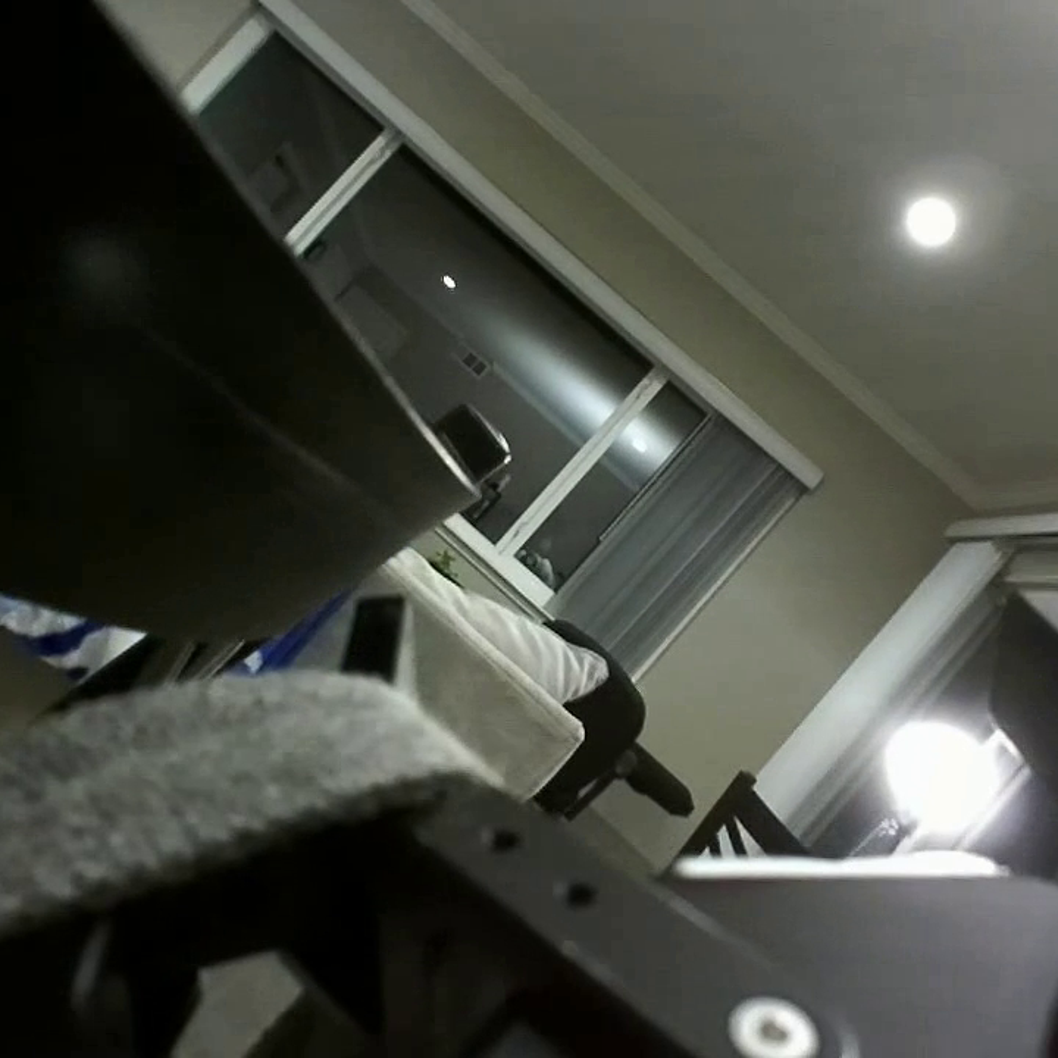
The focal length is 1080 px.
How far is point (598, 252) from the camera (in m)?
4.557
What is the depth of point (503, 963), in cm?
8.3
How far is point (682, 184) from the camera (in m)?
4.251
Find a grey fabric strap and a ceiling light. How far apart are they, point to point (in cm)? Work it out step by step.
Grey fabric strap: pixel (175, 776), depth ≈ 10.1 cm
Ceiling light: pixel (939, 766), depth ≈ 152.4 cm
Offset across the image ≈ 70.6 cm
Depth offset = 152.4 − 10.1 = 142.3 cm
Straight-line distance = √(offset across the image² + depth offset²) = √(70.6² + 142.3²) = 158.9 cm
